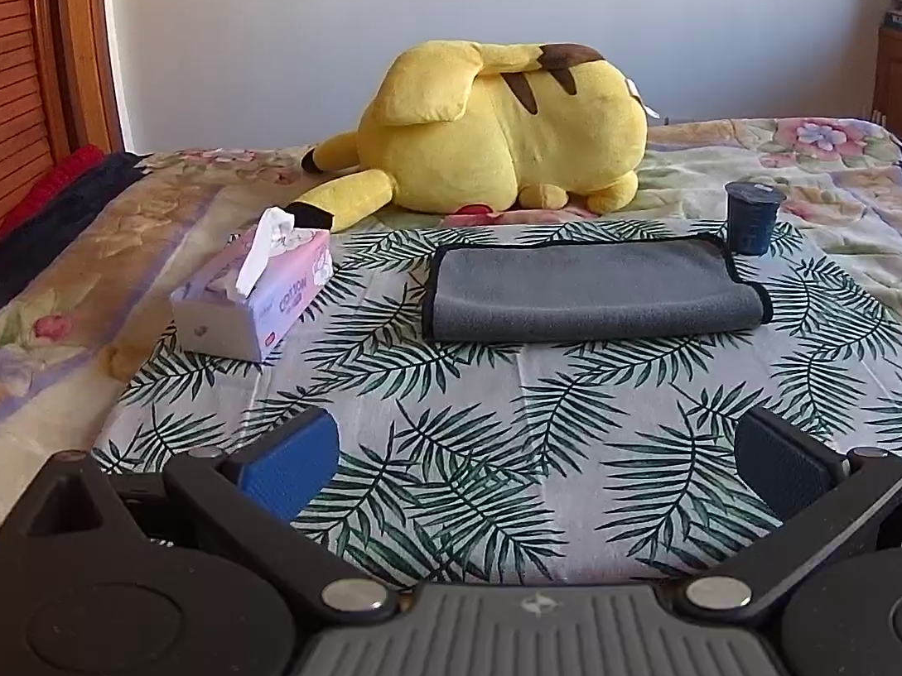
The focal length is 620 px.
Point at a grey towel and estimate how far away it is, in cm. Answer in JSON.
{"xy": [546, 293], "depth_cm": 53.4}
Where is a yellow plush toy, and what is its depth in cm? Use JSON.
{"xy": [463, 122], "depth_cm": 73.7}
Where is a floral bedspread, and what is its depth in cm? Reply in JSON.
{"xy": [123, 267], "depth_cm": 57.6}
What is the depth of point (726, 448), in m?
0.375
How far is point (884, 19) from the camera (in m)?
1.680
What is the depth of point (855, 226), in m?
0.763
